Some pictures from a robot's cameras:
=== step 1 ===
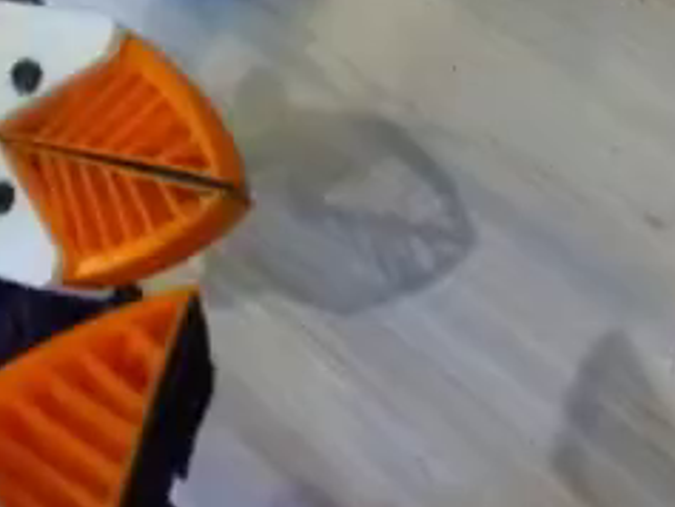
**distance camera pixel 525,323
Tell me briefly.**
Measured from the camera, pixel 525,323 is 429 millimeters away.

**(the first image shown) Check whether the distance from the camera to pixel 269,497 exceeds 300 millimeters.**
yes

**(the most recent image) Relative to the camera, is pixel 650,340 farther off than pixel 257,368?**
no

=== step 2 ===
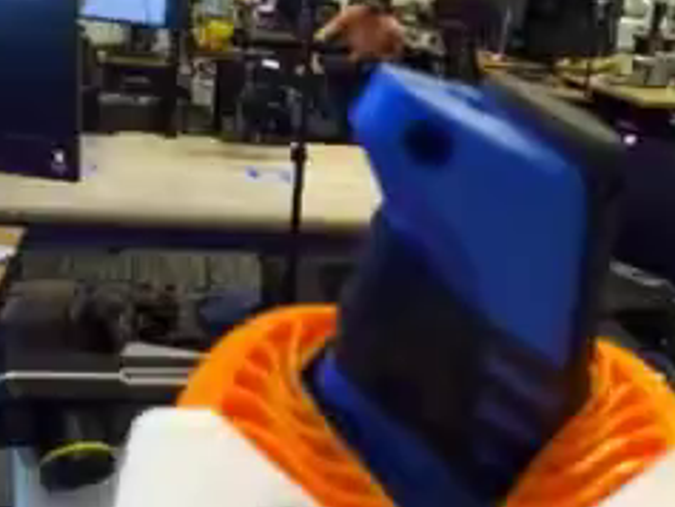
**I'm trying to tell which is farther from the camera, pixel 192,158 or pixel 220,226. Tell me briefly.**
Of pixel 192,158 and pixel 220,226, the more distant from the viewpoint is pixel 192,158.

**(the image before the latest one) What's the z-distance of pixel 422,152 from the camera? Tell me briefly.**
Looking through the camera, pixel 422,152 is about 453 millimeters away.

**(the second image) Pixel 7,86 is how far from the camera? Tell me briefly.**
The distance from the camera to pixel 7,86 is 1665 millimeters.

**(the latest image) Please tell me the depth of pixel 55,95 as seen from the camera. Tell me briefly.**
From the lens, pixel 55,95 is about 1639 millimeters away.

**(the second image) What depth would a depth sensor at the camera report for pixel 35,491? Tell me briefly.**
The camera sees pixel 35,491 at a depth of 285 millimeters.

